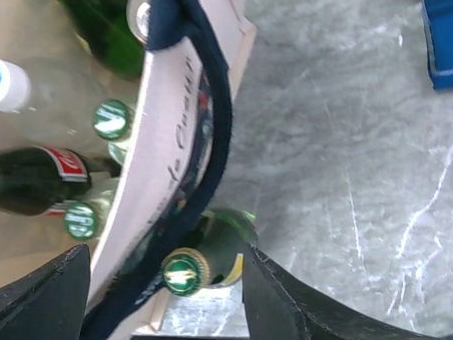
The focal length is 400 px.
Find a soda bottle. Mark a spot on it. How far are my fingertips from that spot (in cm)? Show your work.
Where the fingertips would meet: at (163, 256), depth ≈ 14.9 cm
Soda bottle: at (35, 180), depth ≈ 28.3 cm
Ahead = object depth - fingertip depth = 28.3 - 14.9 = 13.4 cm
Right of the fingertips ≈ -9.7 cm
Down from the fingertips ≈ -3.8 cm
Total distance = √(ahead² + right² + down²) = √(13.4² + (-9.7)² + (-3.8)²) = 17.0 cm
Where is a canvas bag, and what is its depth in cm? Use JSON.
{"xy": [200, 33], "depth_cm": 17.8}
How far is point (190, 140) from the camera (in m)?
0.24
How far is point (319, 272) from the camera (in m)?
0.39
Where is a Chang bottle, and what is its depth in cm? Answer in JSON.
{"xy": [95, 4], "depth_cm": 29.1}
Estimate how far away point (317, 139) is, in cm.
38.4
